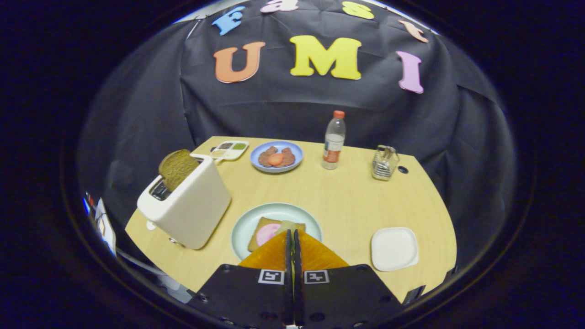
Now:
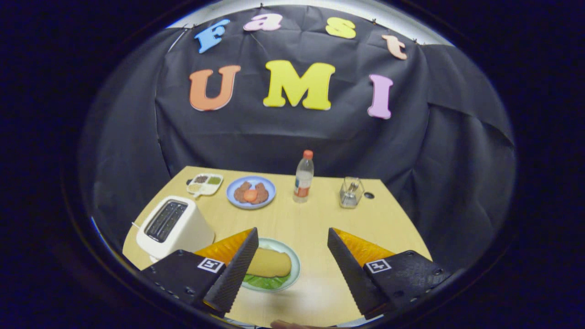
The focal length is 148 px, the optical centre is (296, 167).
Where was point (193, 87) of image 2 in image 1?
[218, 63]
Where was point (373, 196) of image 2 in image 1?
[407, 171]
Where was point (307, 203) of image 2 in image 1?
[336, 170]
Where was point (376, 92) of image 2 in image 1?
[406, 67]
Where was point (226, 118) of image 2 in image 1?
[253, 88]
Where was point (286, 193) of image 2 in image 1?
[314, 159]
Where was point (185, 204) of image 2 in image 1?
[200, 160]
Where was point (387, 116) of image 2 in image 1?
[420, 91]
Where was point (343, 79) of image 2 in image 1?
[370, 53]
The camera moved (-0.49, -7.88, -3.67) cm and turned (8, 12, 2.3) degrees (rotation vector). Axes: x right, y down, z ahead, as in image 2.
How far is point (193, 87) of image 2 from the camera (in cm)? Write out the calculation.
Match in image 1: (218, 63)
Lens distortion: too large to triangulate
Depth: about 56.0 cm
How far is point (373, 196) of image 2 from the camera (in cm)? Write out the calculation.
Match in image 1: (407, 171)
Lens distortion: too large to triangulate
Depth: about 61.8 cm
